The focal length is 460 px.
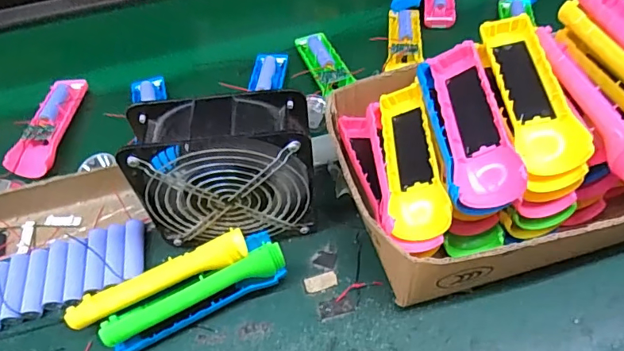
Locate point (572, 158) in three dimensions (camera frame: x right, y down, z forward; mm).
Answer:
(197, -13, 348)

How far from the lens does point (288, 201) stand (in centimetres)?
40.2

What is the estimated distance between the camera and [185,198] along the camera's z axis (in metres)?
0.385

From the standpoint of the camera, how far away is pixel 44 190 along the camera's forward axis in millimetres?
462

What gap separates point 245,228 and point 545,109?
27.8 centimetres

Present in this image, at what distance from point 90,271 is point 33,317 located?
61 millimetres

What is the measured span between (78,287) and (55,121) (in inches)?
9.21

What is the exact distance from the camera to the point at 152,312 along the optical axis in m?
0.370

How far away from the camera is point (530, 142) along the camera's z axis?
36.4 centimetres

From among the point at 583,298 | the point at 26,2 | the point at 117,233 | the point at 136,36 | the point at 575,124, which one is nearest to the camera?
the point at 575,124

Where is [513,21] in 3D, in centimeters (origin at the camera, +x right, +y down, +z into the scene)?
(18.4, -14.1, 42.0)

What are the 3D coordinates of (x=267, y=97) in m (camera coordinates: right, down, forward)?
(-0.037, -0.065, 0.381)

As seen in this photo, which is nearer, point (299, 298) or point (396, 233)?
point (396, 233)

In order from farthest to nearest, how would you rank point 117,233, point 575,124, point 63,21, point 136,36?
point 136,36 → point 63,21 → point 117,233 → point 575,124

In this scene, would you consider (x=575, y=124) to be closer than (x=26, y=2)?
Yes

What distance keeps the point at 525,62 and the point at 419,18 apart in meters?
0.260

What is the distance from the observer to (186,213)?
40.1 cm

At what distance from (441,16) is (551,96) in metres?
0.319

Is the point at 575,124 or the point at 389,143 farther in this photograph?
the point at 389,143

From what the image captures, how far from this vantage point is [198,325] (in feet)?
1.337

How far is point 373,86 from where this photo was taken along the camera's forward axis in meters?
0.475

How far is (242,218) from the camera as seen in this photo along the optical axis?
1.364 feet

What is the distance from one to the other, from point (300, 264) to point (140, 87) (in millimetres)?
319
